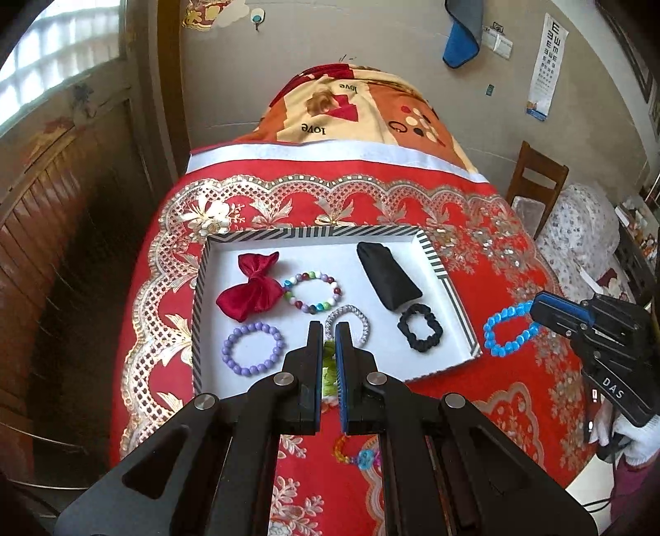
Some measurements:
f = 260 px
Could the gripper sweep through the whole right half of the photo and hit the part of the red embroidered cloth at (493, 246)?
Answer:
yes
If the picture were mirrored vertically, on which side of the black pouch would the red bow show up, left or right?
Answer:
left
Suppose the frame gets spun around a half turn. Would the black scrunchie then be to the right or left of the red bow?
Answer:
left
